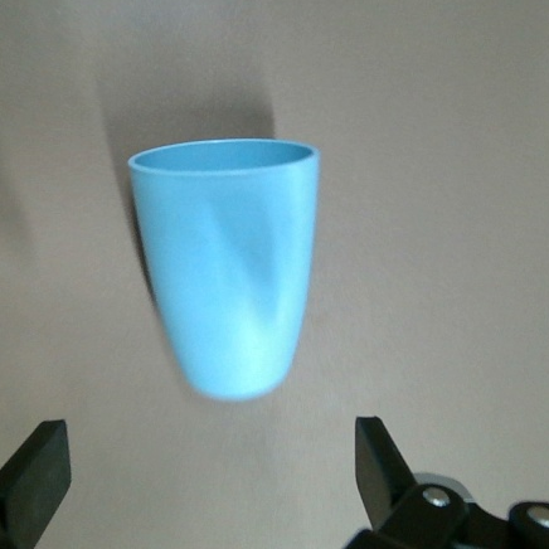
**Question:** Figure out the three-component gripper-frame offset to the cup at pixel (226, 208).
(A) 0 cm right; 7 cm down; 4 cm forward (B) 0 cm right; 7 cm up; 4 cm forward
**Answer:** B

